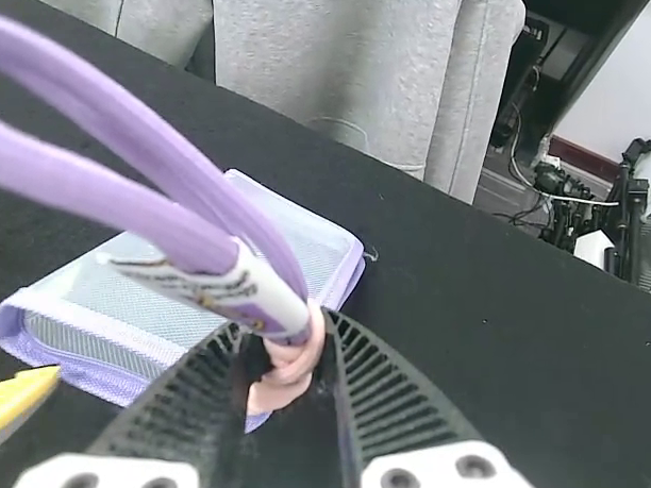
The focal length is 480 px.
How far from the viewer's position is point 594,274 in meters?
0.38

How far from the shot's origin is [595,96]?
1.54 metres

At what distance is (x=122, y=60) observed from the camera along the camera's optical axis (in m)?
0.41

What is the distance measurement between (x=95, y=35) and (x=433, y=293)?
0.36 meters

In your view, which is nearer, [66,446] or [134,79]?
[66,446]

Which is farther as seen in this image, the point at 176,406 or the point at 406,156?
the point at 406,156

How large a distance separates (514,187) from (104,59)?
4.405 feet

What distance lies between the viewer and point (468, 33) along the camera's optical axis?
537mm

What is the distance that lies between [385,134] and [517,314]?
1.050 feet

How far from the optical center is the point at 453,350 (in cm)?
32.7

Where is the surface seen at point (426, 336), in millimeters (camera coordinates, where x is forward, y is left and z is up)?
(329, -68, -63)

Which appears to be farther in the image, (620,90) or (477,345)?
(620,90)

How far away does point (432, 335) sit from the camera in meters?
0.33

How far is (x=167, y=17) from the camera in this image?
57.1 cm

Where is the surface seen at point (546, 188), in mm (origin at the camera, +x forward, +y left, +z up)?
(1386, -630, 158)

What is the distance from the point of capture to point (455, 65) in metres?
0.56

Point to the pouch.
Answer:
[138, 296]

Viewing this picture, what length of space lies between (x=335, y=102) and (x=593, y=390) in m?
0.44
